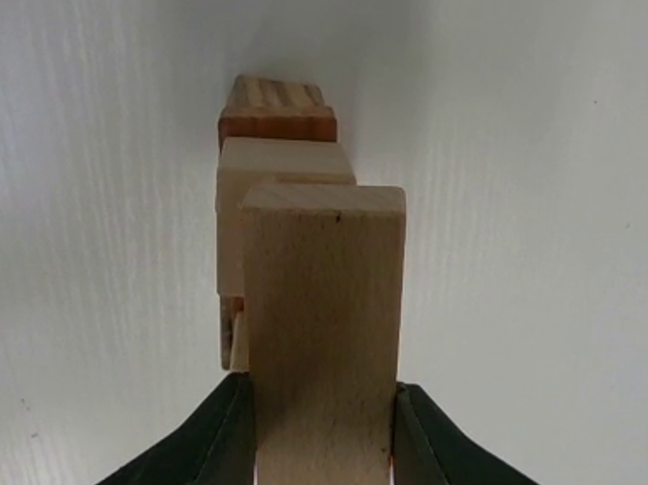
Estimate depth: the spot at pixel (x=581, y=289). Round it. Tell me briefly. 0.27 m.
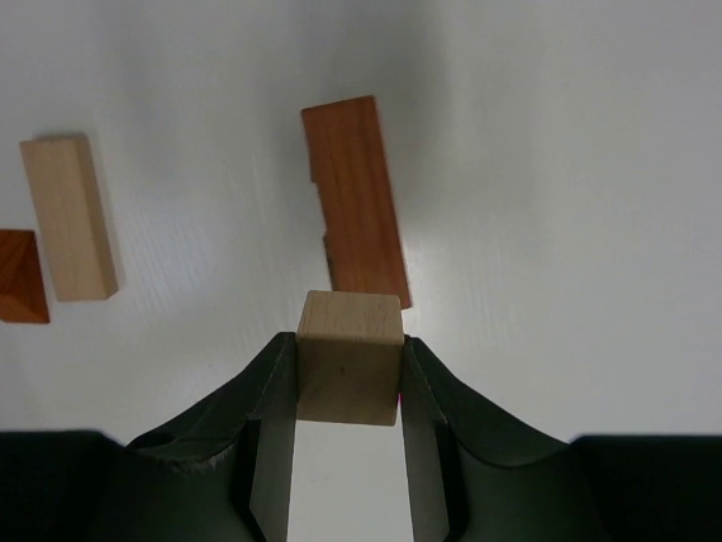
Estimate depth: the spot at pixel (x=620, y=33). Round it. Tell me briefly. 0.25 m.
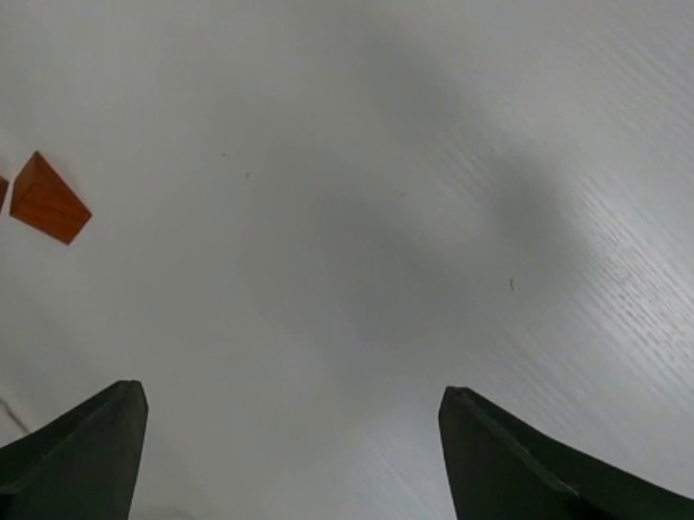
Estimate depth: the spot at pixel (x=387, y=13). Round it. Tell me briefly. 0.34 m.
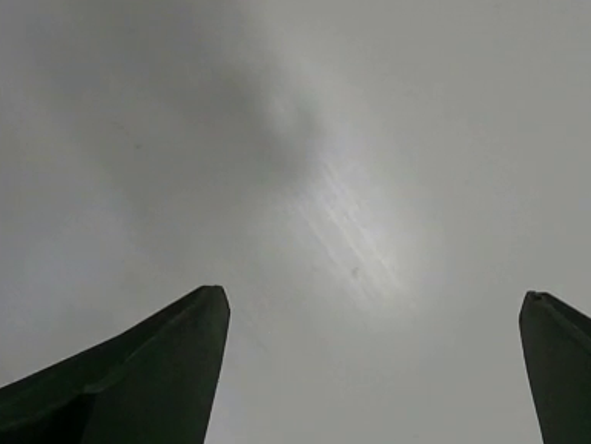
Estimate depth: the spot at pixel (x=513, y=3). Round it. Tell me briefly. 0.38 m.
